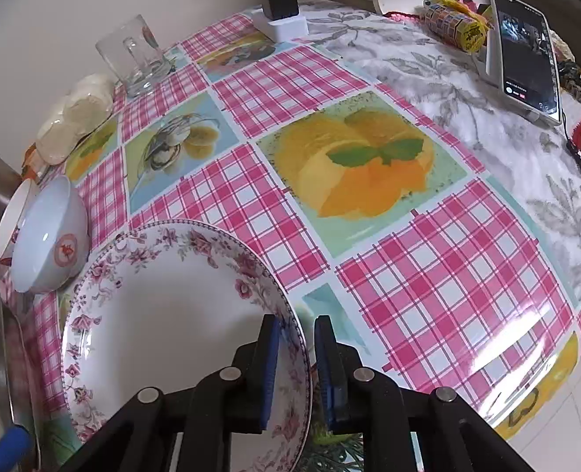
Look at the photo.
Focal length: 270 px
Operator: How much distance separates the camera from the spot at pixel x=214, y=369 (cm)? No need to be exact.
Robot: Looks like 13 cm.
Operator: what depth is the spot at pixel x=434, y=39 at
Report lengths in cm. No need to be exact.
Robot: I'd estimate 25 cm.
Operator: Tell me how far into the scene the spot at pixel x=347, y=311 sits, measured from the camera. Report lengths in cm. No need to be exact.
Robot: Around 14 cm.
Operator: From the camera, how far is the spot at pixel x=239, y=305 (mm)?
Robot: It's 144 mm away.
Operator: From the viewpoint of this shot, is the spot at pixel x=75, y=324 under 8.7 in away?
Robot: Yes.
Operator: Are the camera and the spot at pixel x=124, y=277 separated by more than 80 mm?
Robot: Yes.
